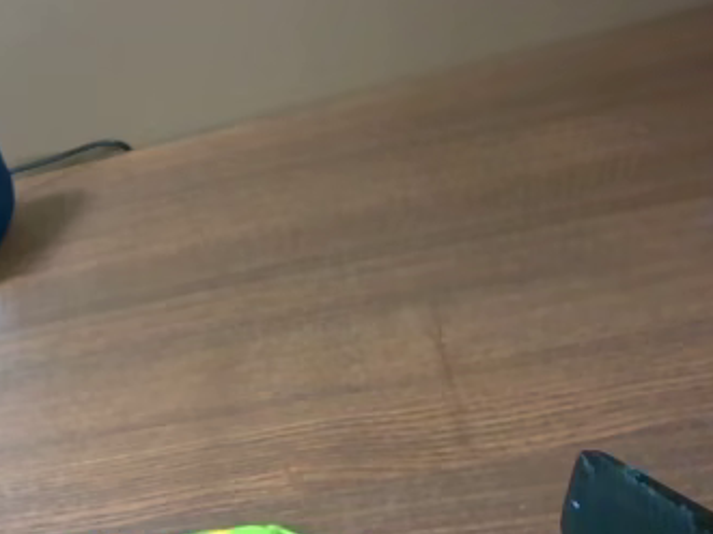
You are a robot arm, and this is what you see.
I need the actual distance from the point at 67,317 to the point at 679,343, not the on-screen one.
0.321 m
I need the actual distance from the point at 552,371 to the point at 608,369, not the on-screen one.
0.022 m
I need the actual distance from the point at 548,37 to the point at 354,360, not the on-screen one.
0.384 m
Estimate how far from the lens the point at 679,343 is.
0.325 m
